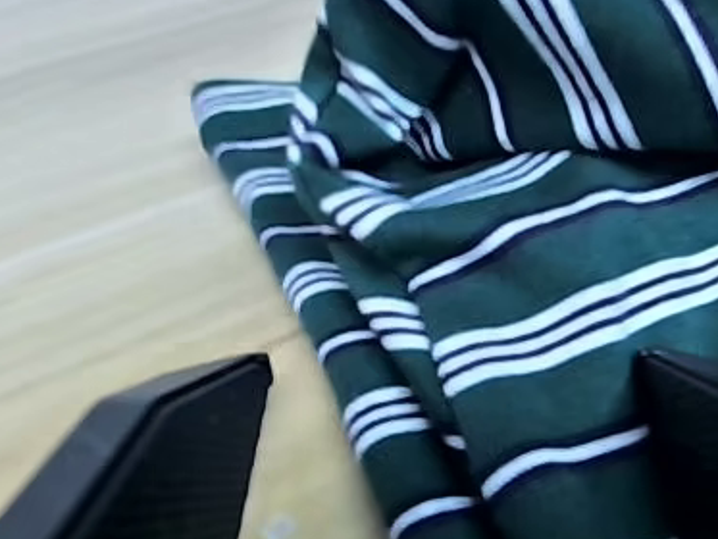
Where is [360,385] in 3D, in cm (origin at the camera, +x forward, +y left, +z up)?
(10.5, 0.0, -2.1)

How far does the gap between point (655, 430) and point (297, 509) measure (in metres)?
0.059

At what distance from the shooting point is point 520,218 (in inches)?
4.43

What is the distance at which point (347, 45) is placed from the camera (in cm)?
13.9

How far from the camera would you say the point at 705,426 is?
6.8cm

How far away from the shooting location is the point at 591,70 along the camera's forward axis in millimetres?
128

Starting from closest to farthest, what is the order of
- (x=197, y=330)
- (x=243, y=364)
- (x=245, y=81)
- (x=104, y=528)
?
1. (x=104, y=528)
2. (x=243, y=364)
3. (x=197, y=330)
4. (x=245, y=81)

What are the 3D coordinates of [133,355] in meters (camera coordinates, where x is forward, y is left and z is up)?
(0.120, 0.045, -0.018)

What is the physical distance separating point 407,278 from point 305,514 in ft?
0.154

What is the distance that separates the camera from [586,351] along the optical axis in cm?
9.2

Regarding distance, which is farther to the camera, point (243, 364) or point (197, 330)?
point (197, 330)

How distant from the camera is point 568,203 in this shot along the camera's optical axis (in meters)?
0.115

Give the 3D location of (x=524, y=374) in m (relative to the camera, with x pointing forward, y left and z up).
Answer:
(0.091, -0.027, -0.017)

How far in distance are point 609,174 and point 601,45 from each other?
27mm

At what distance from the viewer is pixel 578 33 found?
0.127m

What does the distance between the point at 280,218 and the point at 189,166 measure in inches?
1.47

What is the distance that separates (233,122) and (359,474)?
0.338 feet

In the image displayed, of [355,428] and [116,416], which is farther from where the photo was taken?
[355,428]

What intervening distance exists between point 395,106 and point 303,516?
9.2cm

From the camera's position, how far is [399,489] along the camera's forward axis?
0.302 ft

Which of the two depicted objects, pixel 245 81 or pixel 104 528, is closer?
pixel 104 528

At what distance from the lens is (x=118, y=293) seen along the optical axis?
0.132 m

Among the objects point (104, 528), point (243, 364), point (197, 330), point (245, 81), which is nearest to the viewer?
point (104, 528)
